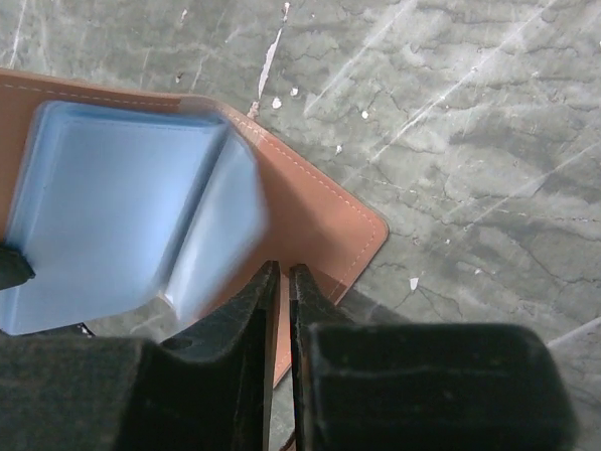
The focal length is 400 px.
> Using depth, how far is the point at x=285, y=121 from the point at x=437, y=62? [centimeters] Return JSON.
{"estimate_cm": 5.6}
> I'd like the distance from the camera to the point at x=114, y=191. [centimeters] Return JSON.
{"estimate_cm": 13.0}
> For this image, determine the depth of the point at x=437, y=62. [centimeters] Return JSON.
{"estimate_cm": 11.5}
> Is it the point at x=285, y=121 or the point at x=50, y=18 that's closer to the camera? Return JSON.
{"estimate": "point at x=285, y=121"}
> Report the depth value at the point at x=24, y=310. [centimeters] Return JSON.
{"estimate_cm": 13.9}
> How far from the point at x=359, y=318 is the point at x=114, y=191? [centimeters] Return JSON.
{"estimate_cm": 9.7}
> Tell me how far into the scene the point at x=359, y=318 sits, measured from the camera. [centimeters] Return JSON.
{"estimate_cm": 14.8}
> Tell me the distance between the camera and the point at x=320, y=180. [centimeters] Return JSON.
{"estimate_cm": 14.3}
